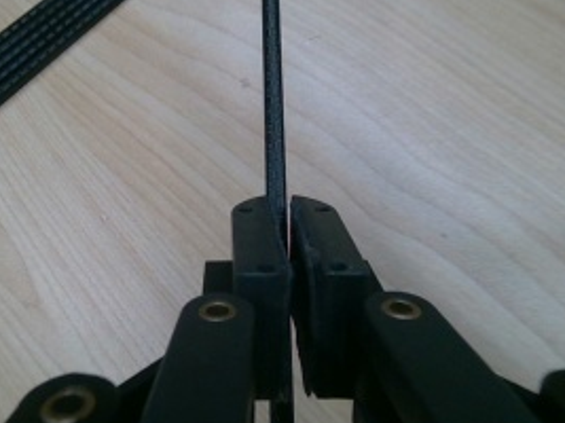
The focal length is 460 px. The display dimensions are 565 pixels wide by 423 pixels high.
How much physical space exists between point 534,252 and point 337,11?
11.6cm

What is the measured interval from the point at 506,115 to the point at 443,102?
2.3cm

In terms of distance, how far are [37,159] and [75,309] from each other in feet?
0.201

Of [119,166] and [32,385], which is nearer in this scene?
[32,385]

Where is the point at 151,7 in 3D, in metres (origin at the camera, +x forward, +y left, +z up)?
(0.189, 0.056, 0.087)

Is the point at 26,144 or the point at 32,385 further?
the point at 26,144

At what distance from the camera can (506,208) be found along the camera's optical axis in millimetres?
164

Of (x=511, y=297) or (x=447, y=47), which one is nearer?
(x=511, y=297)

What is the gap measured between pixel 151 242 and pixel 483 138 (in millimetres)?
125

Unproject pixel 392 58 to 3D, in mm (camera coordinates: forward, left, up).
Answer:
(181, -42, 59)

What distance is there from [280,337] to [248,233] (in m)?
0.021

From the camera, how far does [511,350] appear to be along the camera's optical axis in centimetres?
15.2

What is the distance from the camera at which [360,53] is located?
18.1cm

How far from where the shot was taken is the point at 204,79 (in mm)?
179

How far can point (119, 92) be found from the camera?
0.584 feet

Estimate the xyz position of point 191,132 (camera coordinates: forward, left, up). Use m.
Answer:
(0.173, 0.035, 0.030)

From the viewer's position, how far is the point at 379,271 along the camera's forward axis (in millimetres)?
159

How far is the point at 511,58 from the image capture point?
180 millimetres

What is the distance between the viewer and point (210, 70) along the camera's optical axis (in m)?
0.180

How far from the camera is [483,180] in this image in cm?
16.7

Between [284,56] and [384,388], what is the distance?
0.476ft
